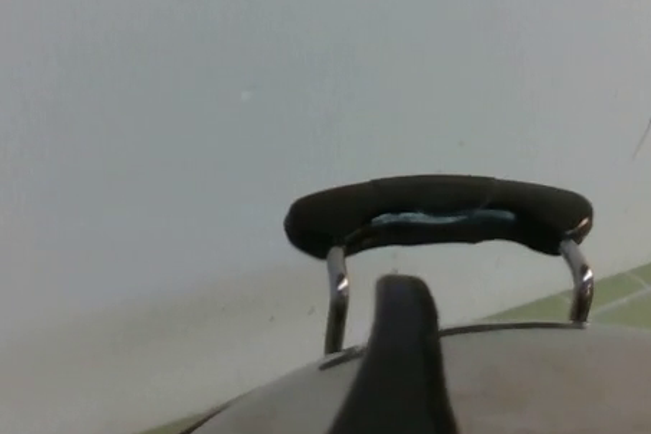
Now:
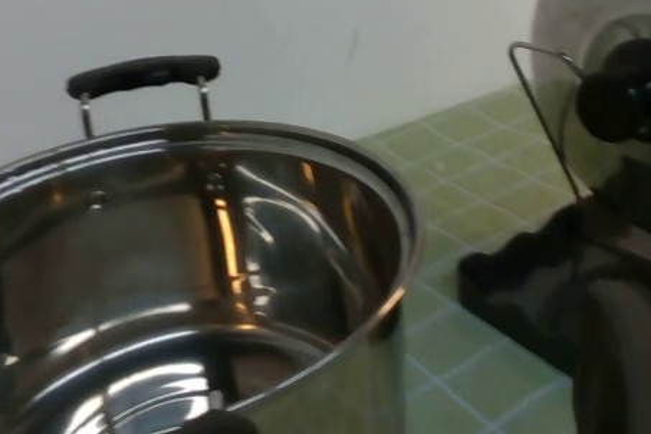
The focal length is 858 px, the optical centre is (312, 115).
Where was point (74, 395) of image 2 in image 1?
out of view
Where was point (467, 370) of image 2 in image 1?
out of view
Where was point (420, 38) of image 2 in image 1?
out of view
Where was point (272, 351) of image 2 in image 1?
out of view
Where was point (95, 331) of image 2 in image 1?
out of view
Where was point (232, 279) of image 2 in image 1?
out of view
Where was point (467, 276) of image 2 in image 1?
out of view
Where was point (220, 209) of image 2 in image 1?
out of view
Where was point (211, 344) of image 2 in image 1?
out of view
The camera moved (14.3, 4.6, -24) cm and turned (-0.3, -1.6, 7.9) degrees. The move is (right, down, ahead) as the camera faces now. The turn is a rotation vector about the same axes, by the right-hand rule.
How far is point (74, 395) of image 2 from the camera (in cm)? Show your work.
In image 1: out of view, so can't triangulate
Depth by eye: about 45.3 cm
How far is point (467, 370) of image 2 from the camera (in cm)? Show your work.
In image 1: out of view, so can't triangulate
Depth by eye: about 46.4 cm
